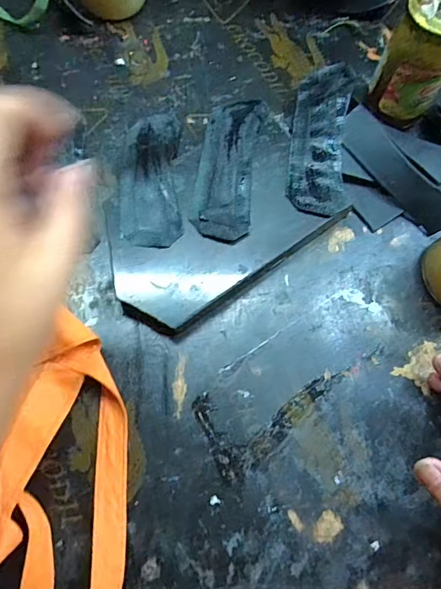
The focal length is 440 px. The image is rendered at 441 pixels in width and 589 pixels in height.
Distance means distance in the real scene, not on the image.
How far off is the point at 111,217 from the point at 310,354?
8.04 inches

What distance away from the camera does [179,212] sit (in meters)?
0.379

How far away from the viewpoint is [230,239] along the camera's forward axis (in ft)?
1.207

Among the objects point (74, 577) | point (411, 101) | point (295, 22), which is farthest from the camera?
point (295, 22)

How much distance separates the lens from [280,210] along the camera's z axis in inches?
15.11

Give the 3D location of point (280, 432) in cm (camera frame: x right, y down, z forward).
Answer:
(4.7, 10.7, 34.1)

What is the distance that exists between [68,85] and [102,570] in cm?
43.7

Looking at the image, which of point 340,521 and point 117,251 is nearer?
point 340,521

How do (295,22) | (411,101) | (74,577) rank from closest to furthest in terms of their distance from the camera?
(74,577) < (411,101) < (295,22)

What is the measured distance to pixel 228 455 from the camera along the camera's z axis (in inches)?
13.16

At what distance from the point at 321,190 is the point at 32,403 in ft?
0.962

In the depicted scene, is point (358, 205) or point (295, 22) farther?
point (295, 22)

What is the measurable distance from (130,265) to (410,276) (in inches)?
9.59

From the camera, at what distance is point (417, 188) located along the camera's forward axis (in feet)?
1.285

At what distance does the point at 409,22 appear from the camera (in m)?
0.358

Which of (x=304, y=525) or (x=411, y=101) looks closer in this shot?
(x=304, y=525)

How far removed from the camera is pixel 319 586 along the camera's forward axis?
30.5 cm

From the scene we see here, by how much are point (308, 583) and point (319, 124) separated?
37.5 cm

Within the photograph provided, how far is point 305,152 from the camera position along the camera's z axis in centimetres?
40.2

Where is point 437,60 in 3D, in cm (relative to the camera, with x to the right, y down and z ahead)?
(17.8, -19.2, 36.2)

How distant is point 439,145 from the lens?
0.409m

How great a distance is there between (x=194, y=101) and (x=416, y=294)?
11.31 inches

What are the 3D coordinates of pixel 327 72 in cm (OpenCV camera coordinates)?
(10.2, -21.1, 42.0)
